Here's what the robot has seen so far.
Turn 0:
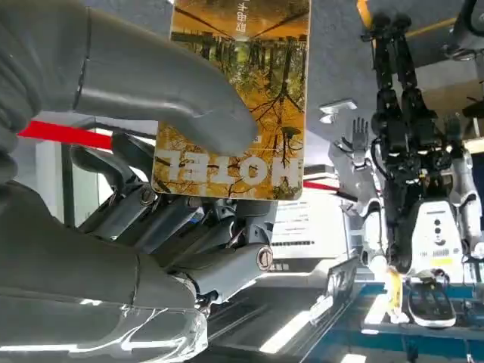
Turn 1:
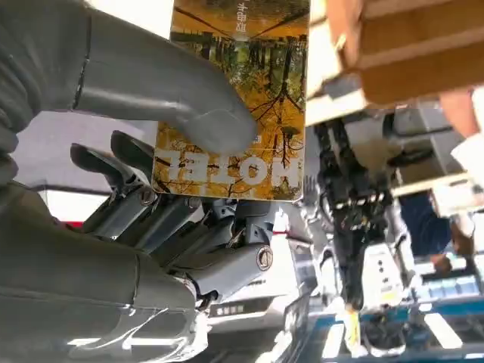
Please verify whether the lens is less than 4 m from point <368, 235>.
Yes.
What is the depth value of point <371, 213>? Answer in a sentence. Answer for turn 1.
It's about 2.10 m away.
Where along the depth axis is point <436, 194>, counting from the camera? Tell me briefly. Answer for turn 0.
Looks like 1.75 m.
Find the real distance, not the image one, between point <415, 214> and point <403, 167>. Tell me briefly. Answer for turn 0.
About 0.25 m.
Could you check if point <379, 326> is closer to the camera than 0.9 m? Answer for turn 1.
No.
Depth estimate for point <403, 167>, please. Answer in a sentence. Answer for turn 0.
It's about 1.74 m away.
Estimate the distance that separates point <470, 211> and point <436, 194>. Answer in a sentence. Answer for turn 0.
That's roughly 0.24 m.
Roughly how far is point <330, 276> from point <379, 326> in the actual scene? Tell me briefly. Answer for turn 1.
Estimated: 0.47 m.
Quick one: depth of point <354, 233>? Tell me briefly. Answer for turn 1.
2.08 m from the camera.
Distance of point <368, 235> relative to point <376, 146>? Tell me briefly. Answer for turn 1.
About 1.12 m apart.
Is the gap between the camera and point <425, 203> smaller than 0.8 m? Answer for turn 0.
No.
